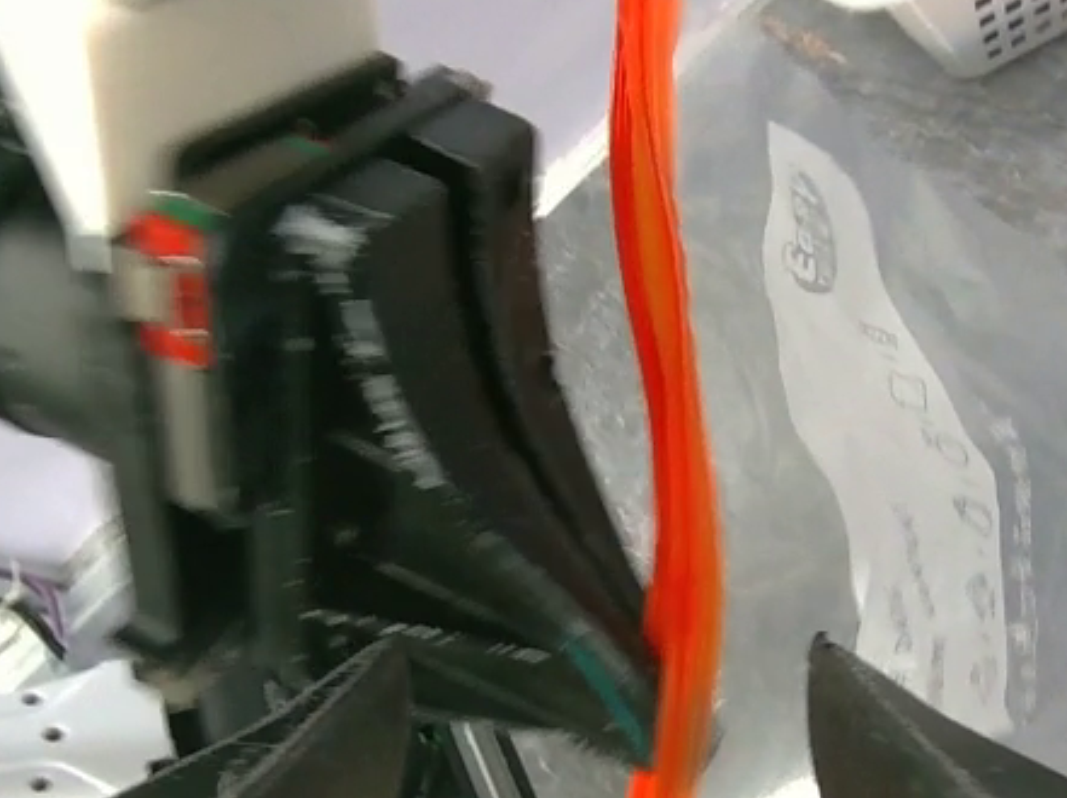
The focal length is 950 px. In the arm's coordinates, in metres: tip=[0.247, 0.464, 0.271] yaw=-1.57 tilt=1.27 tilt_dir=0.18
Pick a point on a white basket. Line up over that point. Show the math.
White basket: pixel (976, 8)
Going straight down, the gripper lands at: (684, 697)
Offset right in the picture ≈ 0.064 m
Offset up in the picture ≈ 0.290 m
Picture right, in the arm's axes = (cos(yaw), sin(yaw)) = (cos(-1.57), sin(-1.57)) = (0.001, -1.000)
Picture up, in the arm's axes = (-sin(yaw), cos(yaw)) = (1.000, 0.001)
Move = offset right × picture right + offset up × picture up = 0.064 × (0.001, -1.000) + 0.290 × (1.000, 0.001) = (0.290, -0.064) m
Target = tip + move = (0.247, 0.464) + (0.290, -0.064) = (0.537, 0.400) m
Distance to move = √(0.290² + (-0.064)²) = 0.297 m
Already lined up (within 0.02 m)? 0.297 ≥ 0.02, so no
